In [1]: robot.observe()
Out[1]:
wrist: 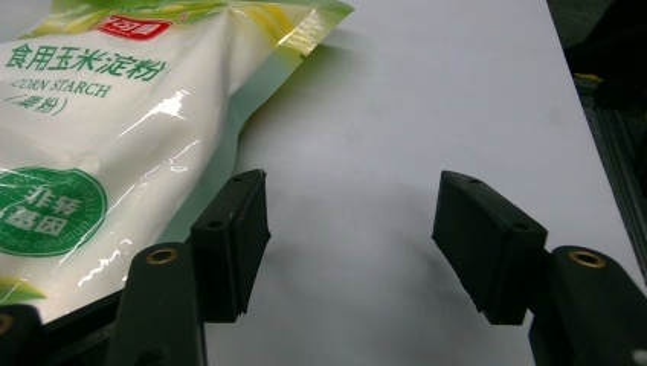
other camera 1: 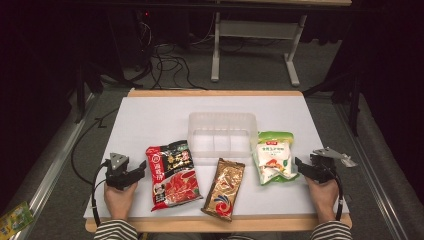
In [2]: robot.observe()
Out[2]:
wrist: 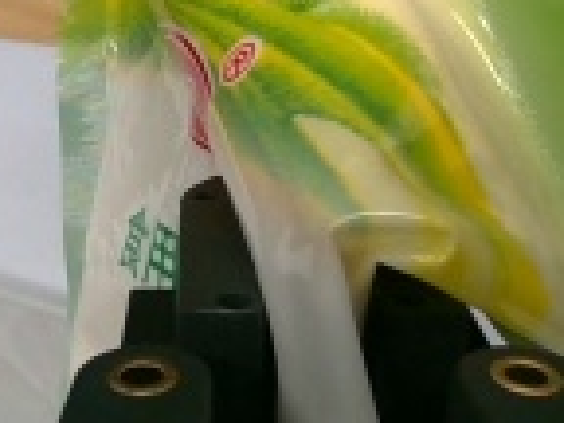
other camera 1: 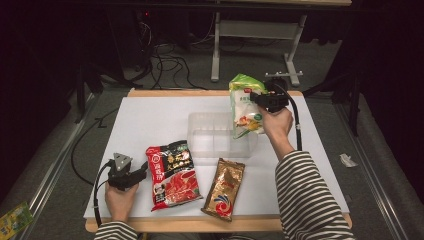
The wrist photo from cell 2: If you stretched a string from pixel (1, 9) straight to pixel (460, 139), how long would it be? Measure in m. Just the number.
0.408

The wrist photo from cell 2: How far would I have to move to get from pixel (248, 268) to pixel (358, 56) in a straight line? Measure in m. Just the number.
0.042

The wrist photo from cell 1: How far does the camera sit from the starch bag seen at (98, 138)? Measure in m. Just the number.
0.092

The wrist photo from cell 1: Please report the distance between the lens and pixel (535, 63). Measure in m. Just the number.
0.168

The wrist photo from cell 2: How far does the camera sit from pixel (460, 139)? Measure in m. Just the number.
0.118

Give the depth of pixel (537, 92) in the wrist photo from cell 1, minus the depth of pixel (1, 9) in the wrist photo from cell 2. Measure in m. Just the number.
-0.312

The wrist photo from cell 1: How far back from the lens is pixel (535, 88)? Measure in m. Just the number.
0.158

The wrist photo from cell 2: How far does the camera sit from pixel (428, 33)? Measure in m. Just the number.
0.116

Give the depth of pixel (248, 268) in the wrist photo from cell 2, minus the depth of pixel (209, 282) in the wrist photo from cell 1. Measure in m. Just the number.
0.023

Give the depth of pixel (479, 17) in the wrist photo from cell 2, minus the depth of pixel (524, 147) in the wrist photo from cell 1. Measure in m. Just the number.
-0.024

